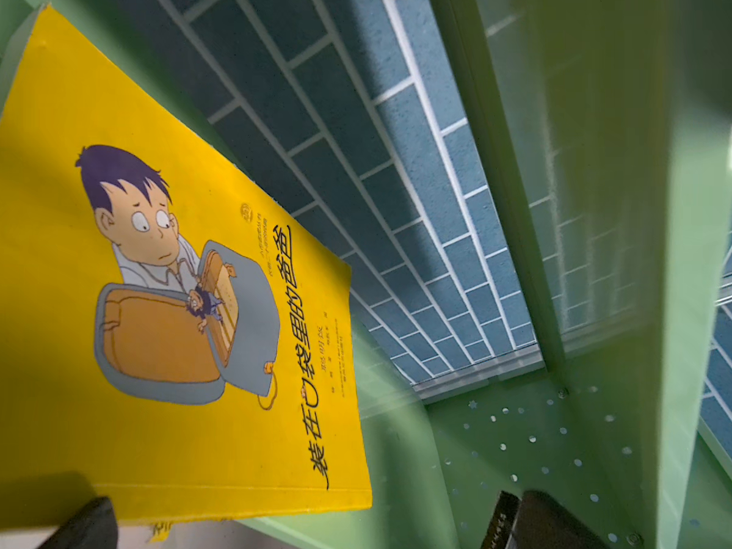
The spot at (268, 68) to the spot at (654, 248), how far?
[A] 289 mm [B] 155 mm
[A]
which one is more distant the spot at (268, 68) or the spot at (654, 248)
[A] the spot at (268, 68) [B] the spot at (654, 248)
[A]
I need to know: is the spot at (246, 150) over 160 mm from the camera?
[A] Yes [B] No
[A]
